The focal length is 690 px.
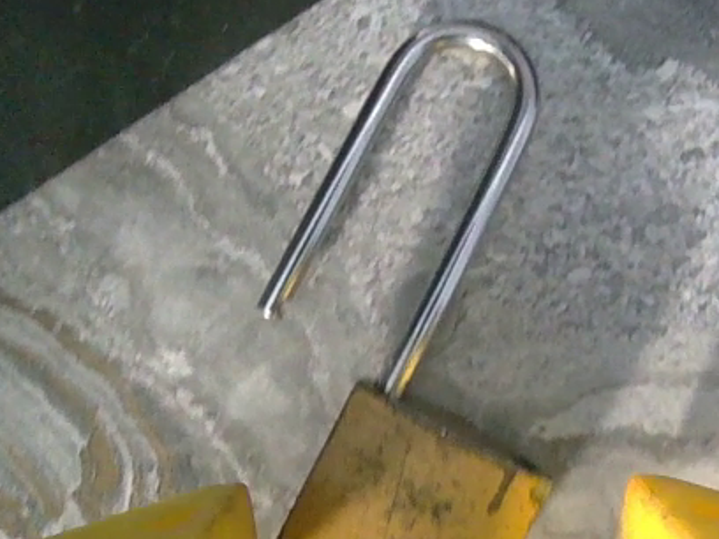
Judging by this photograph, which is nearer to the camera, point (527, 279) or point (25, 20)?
point (25, 20)

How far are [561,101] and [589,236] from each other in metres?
0.021

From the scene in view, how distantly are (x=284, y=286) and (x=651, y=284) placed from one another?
0.180 ft

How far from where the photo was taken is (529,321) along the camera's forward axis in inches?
3.94

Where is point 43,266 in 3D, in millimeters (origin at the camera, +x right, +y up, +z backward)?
(-50, 0, -116)

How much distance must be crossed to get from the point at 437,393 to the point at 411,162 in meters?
0.035

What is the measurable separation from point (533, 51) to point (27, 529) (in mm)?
109

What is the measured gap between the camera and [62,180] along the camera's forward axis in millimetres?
116

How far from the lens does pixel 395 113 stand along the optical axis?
0.343 feet

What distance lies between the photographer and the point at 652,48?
0.097 meters

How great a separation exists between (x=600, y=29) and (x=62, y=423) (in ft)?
0.340

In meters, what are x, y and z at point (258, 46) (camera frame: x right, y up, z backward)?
(-0.016, 0.035, -0.109)

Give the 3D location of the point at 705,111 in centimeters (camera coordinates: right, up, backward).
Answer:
(5.1, 2.3, -9.5)

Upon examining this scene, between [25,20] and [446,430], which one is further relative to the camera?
[446,430]

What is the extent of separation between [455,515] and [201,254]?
55 mm

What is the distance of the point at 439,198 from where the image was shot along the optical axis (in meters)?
0.103

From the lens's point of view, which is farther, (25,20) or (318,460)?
(318,460)

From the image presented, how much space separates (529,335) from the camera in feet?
0.329

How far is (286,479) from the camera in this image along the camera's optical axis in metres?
0.107

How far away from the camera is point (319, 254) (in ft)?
0.350

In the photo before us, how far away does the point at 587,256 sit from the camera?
9.9 cm
